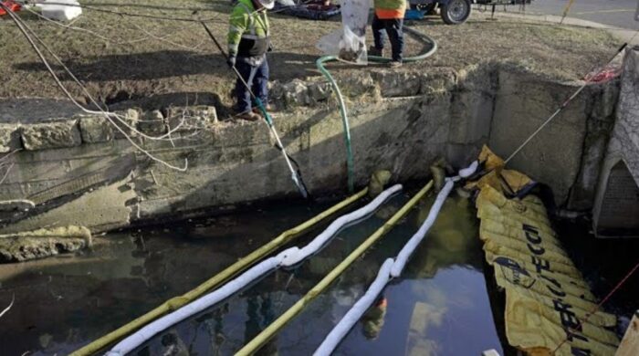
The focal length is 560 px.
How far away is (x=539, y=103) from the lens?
9.30 meters

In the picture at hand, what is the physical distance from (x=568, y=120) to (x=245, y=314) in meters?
5.94

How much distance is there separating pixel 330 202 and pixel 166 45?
4.02m

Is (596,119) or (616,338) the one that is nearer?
(616,338)

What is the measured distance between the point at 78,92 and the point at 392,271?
524cm

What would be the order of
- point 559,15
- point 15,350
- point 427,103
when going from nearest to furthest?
point 15,350, point 427,103, point 559,15

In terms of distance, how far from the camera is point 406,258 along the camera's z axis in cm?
782

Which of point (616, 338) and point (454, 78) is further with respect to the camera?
point (454, 78)

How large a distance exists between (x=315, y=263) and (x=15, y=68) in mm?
5568

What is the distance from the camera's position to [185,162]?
8.19m

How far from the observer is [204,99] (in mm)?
8562

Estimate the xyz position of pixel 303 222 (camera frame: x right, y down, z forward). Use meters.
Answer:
(-0.25, 0.69, 8.77)

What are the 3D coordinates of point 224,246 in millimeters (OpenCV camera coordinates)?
(-1375, 993, 8125)

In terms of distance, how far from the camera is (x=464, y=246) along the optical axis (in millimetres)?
8492

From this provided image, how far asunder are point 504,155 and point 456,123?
1.02 metres

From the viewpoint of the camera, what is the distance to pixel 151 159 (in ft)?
26.3

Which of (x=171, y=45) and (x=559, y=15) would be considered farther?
(x=559, y=15)

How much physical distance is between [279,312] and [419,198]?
341 centimetres

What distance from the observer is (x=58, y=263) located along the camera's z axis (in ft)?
24.9

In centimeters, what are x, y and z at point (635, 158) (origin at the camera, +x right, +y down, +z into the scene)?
(434, -27, 774)

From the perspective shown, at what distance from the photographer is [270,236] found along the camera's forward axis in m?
8.42

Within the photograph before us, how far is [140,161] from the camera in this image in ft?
26.1

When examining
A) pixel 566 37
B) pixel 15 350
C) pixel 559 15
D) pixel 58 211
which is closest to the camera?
pixel 15 350
